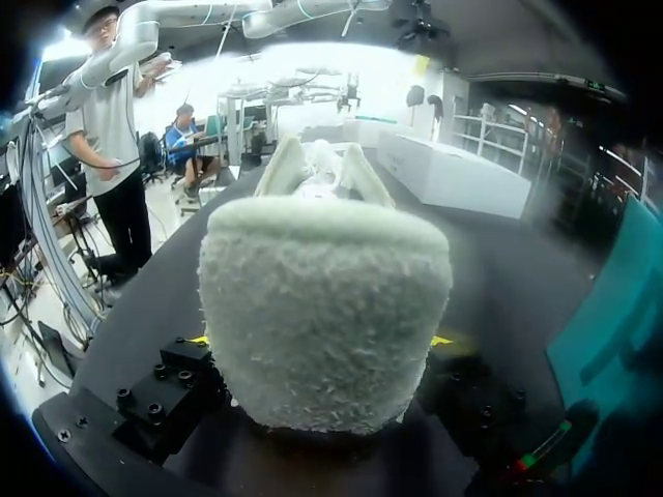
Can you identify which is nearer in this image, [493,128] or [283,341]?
[283,341]

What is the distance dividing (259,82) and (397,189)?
1.753 meters

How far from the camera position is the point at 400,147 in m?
0.449

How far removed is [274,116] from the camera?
125.30 inches

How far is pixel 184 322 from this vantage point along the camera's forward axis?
13.6cm

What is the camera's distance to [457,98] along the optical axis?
320.8 centimetres

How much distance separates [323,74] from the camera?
4.010 feet

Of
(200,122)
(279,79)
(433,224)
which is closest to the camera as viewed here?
(433,224)

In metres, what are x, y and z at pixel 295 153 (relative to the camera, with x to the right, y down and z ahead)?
(-0.017, -0.055, 0.116)

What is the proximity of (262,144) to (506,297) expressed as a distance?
12.858ft

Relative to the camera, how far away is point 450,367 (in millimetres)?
63

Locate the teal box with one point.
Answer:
(622, 300)

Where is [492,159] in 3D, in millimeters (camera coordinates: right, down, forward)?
(3004, -1610, 2818)

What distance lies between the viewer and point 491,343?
0.125 metres

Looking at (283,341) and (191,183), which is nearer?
(283,341)

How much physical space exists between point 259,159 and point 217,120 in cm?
70.8

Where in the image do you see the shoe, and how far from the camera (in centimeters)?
(326, 312), 4.4 centimeters

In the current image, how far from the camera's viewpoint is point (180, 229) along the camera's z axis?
0.255 m

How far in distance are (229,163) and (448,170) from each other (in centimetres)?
218.0
